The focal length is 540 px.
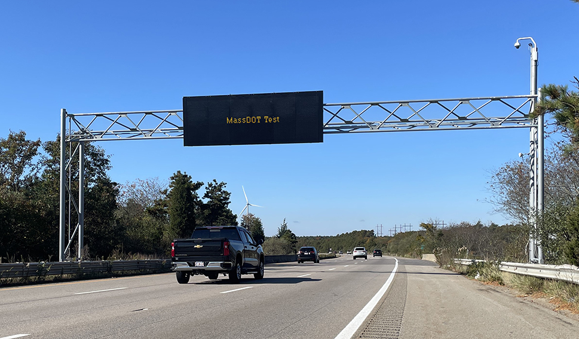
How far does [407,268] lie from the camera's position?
33263 mm

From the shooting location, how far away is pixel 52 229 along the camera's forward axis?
34.8 metres

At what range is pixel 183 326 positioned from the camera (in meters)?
8.23

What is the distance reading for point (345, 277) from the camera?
73.5 feet

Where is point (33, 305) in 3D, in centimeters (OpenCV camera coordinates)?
(-520, 276, 1098)

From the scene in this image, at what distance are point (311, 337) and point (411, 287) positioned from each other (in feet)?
33.9

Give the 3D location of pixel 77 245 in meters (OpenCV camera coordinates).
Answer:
(-13.40, 4.79, 34.07)

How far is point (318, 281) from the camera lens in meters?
19.1

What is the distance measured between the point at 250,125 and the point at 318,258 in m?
25.1

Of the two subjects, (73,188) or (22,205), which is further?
(73,188)

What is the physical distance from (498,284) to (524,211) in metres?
12.7

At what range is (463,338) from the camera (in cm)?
754

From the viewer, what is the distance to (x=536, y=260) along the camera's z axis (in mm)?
20014

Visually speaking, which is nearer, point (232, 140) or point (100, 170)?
point (232, 140)

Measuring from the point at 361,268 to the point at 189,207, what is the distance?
25.8m

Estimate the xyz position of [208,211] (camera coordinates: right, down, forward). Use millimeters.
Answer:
(-10173, 5232, 67475)

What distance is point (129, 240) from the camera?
42.9 m

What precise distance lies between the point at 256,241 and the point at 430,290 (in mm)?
7657

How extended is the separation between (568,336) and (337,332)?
3.26 meters

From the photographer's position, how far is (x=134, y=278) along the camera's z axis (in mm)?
21809

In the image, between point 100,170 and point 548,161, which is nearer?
point 548,161

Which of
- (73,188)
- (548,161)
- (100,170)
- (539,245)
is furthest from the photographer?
(100,170)

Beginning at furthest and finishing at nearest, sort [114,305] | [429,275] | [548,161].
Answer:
[548,161] > [429,275] > [114,305]
